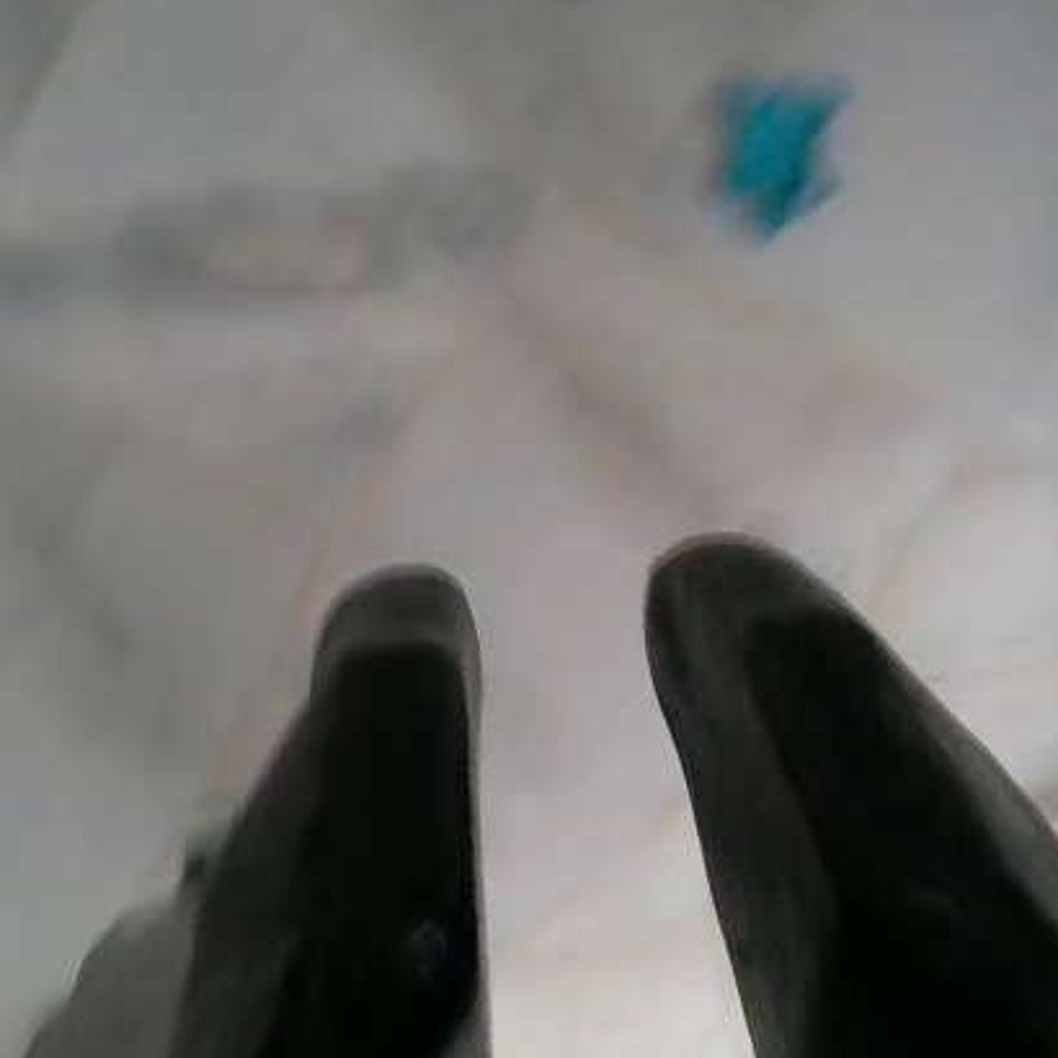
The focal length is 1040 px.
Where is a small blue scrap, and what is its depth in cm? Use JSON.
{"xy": [770, 145], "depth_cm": 60.7}
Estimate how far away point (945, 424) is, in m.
0.621
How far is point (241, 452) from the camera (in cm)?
65.0
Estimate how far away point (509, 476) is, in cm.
63.8
